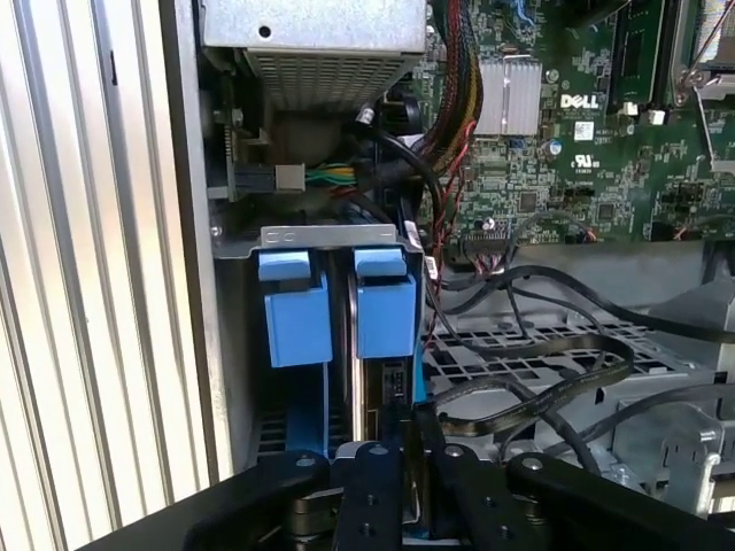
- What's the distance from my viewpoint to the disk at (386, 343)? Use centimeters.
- 16.1 centimeters.
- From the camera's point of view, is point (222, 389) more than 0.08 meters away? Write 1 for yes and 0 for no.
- 1
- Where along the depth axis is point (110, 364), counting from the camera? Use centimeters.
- 29.3 centimeters.
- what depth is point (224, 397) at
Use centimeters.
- 14.3 centimeters.
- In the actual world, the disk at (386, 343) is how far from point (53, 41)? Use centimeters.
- 25.6 centimeters.
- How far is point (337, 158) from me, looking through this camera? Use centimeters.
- 27.5 centimeters.
